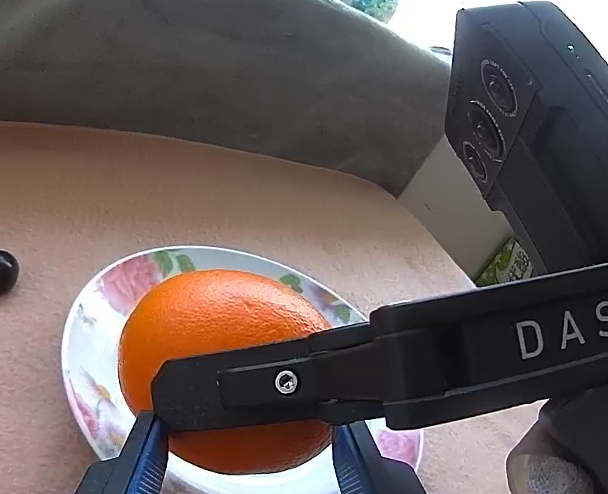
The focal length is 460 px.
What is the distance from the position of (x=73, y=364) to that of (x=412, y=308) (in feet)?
0.486

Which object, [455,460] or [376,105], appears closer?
[455,460]

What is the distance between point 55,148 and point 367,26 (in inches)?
12.03

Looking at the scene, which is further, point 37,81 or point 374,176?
point 374,176

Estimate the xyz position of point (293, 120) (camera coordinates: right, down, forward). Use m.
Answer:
(-0.009, -0.127, 0.451)

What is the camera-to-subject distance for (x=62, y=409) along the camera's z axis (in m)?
0.172

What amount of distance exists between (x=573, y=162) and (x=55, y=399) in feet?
0.695

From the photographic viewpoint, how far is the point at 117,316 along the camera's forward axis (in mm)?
205

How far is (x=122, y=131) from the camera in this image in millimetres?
364

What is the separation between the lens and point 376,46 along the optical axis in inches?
16.92

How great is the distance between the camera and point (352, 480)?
94 mm

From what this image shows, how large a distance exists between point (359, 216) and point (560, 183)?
1.200 feet

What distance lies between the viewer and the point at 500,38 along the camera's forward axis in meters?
0.104

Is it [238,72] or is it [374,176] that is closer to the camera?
[238,72]

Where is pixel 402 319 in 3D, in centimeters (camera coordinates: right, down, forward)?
(1.4, 1.0, 6.6)

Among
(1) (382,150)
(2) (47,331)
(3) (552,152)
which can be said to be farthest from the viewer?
(1) (382,150)

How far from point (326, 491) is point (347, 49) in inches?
15.06

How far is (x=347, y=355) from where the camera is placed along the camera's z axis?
81 millimetres

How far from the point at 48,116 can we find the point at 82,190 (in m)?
0.076

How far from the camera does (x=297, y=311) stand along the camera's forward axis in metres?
0.133

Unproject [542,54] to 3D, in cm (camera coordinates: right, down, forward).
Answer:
(6.2, -5.1, 10.1)

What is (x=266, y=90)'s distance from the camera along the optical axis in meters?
0.411

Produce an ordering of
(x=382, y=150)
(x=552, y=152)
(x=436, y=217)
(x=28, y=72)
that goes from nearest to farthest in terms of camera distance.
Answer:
(x=552, y=152) → (x=28, y=72) → (x=382, y=150) → (x=436, y=217)
